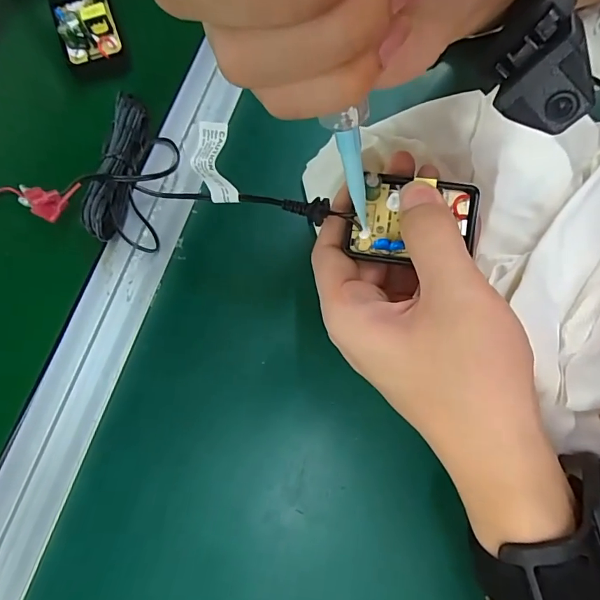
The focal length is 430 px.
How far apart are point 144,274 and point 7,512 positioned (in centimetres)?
14.9

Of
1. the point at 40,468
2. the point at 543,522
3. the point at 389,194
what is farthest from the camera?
the point at 40,468

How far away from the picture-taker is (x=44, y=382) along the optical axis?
25.1 centimetres

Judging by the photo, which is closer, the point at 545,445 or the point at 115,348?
the point at 545,445

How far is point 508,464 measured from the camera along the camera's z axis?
0.157 metres

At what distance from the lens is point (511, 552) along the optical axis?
0.155 m

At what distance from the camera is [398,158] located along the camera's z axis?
8.52 inches

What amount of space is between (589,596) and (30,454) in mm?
268

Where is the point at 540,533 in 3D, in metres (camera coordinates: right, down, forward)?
(0.084, 0.082, 0.152)

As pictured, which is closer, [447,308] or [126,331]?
[447,308]

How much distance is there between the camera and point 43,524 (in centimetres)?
23.1

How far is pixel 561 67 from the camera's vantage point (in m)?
0.156

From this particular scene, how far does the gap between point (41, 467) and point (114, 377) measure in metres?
0.060

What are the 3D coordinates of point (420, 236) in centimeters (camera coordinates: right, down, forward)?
(4.7, -2.5, 17.0)

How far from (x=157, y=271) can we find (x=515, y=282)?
7.93 inches

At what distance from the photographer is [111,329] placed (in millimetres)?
258

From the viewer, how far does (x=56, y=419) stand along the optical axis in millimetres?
247

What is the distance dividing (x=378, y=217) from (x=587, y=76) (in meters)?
0.093

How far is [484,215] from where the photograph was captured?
25.5 cm

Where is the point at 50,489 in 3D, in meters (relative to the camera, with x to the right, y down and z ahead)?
(-0.137, 0.104, 0.236)

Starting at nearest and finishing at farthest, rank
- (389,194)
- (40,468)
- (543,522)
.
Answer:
(543,522)
(389,194)
(40,468)
